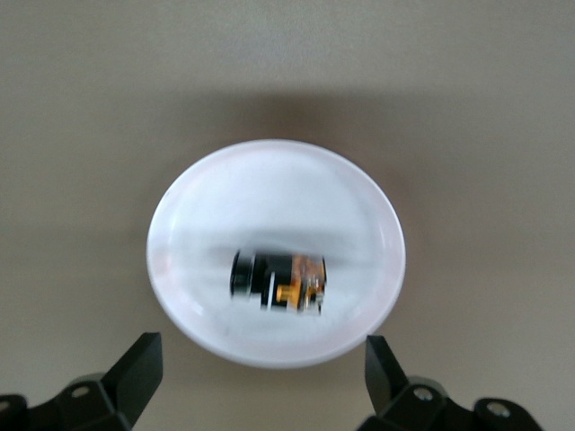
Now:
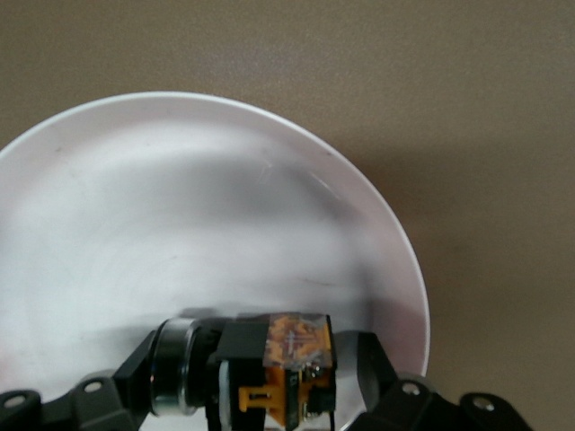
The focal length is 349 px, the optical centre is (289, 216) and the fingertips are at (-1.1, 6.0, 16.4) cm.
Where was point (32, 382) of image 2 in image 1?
[179, 271]
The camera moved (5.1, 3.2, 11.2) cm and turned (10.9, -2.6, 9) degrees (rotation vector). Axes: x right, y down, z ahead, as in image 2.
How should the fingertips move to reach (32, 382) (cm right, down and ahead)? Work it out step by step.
Same point in image 1: (179, 271)
Lens distortion: small
Without the rotation = (179, 271) rotated by (-10.9, 2.6, -9) degrees = (206, 357)
Shift in x = 206 - 32 = 174 px
Pixels from centre = 206 - 289 = -83 px
Depth = (focal length · move right - pixels from centre · move ahead) / shift = (349 · 5.1 - (-83) · 11.2) / 174 = (1779.9 - (-929.6)) / 174 = 2709.5 / 174 = 15.6 cm
Right of the camera = (x - centre x) · depth / focal length = (32 - 289) · 15.6 / 349 = -11.5 cm
Down from the camera = (y - centre y) · depth / focal length = (382 - 216) · 15.6 / 349 = 7.4 cm
From the fingertips = (right, down, depth) - fingertips = (-11.5, 7.4, 15.6) - (-1.1, 6.0, 16.4) = (-10.4, 1.4, -0.8) cm
Would closing now pinch that exact spot? no
